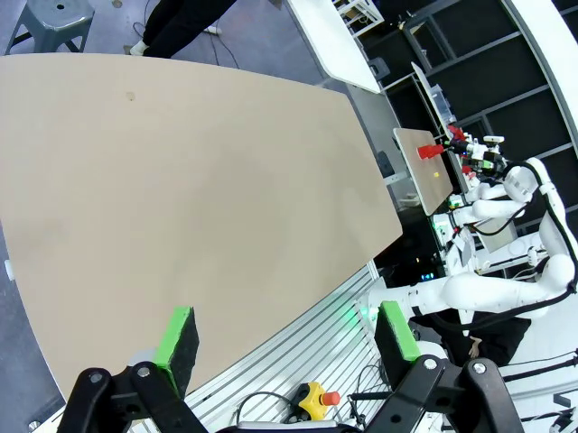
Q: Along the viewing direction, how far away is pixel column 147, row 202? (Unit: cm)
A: The camera is 48.3 cm from pixel column 147, row 202.
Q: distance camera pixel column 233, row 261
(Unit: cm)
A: Roughly 57.5 cm.
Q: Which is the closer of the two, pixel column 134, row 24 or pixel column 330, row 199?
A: pixel column 330, row 199
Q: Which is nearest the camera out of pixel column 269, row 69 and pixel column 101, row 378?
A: Pixel column 101, row 378 is closer.
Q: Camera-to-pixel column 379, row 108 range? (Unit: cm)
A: That's 385.0 cm.
